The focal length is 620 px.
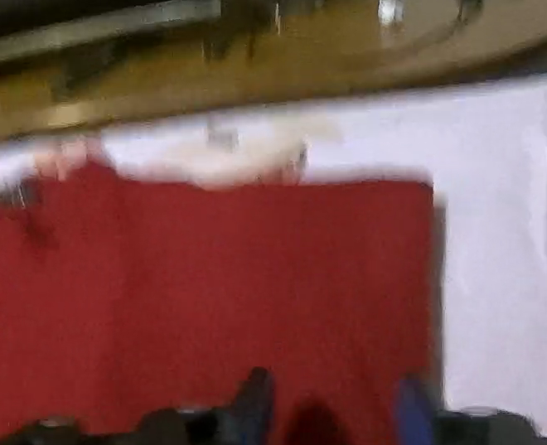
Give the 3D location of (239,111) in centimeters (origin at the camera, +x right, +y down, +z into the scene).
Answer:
(-4.0, -12.4, 68.3)

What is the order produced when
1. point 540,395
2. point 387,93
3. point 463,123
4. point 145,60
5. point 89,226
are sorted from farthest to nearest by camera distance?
point 145,60, point 387,93, point 463,123, point 89,226, point 540,395

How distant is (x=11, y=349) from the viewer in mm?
225

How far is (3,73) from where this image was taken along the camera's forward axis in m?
0.899

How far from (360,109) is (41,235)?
0.200 metres

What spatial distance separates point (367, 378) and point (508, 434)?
99 mm

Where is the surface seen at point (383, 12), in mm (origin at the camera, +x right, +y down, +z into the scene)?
(148, -295, 819)

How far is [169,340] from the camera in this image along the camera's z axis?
0.693 ft

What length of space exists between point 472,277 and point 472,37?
604 millimetres

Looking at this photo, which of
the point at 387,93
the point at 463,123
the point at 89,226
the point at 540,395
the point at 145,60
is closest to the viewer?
the point at 540,395

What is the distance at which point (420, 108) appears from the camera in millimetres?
361

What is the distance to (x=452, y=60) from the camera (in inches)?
26.90

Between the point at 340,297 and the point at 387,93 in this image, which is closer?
the point at 340,297

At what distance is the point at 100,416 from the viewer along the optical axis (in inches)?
7.19

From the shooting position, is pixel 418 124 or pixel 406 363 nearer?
pixel 406 363

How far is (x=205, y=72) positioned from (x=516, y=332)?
622 mm

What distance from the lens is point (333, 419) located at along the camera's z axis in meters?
0.174

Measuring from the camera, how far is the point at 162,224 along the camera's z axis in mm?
275

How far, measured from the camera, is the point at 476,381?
183 millimetres

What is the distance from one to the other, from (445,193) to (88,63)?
0.689 m

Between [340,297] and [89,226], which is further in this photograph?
[89,226]

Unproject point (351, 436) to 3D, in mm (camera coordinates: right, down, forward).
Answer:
(22, 61, 168)

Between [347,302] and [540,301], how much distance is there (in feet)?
0.236
